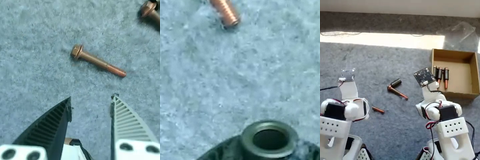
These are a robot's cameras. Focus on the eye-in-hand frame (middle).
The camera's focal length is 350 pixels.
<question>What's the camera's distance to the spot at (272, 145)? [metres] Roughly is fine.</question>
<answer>0.13</answer>
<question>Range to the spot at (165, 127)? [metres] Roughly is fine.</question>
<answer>0.19</answer>
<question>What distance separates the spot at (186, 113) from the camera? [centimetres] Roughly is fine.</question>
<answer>19</answer>
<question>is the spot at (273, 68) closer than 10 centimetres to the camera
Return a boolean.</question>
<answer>false</answer>
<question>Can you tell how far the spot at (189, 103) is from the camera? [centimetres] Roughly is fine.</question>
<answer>19</answer>
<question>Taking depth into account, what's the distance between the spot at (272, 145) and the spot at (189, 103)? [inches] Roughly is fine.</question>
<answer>3</answer>
